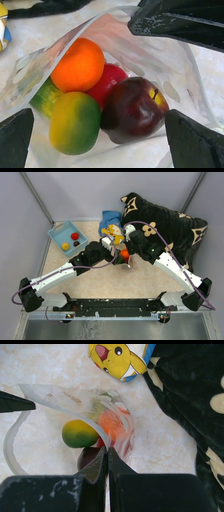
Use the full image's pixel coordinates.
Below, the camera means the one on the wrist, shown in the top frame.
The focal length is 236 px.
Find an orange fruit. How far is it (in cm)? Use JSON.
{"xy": [78, 64], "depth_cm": 27.7}
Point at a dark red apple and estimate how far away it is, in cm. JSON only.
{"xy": [133, 109], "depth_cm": 25.5}
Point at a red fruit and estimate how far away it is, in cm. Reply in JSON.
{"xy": [107, 82], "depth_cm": 30.1}
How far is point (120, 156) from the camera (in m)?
0.372
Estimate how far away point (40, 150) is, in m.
0.357
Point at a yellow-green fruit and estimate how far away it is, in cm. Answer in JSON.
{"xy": [75, 122], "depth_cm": 26.2}
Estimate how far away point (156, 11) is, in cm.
13.8
